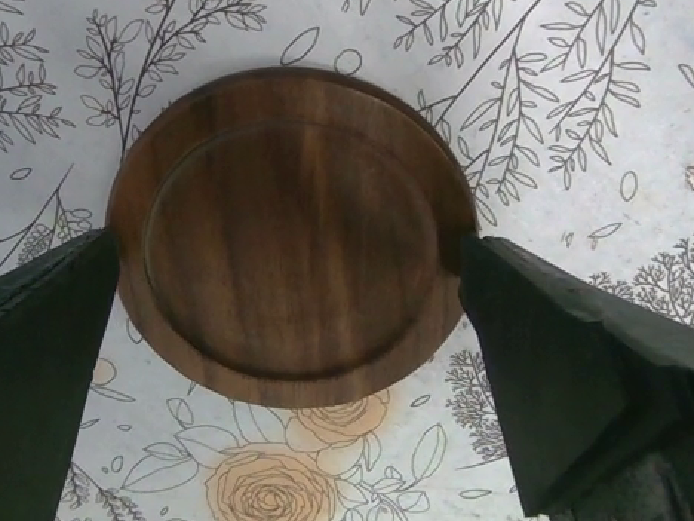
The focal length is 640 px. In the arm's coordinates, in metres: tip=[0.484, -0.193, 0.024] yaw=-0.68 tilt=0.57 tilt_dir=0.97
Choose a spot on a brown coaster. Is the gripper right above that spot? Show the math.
Brown coaster: at (294, 208)
Going straight down, the gripper lands at: (290, 249)
Error right in the picture ≈ 0.001 m
Error up in the picture ≈ 0.010 m
Picture right, in the arm's axes = (cos(yaw), sin(yaw)) = (cos(-0.68), sin(-0.68)) = (0.778, -0.629)
Picture up, in the arm's axes = (-sin(yaw), cos(yaw)) = (0.629, 0.778)
Move = error right × picture right + error up × picture up = 0.001 × (0.778, -0.629) + 0.010 × (0.629, 0.778) = (0.007, 0.007) m
Target = tip + move = (0.484, -0.193) + (0.007, 0.007) = (0.491, -0.186) m
Distance to move = √(0.007² + 0.007²) = 0.010 m
Lined up (within 0.02 m)? 0.010 < 0.02, so yes
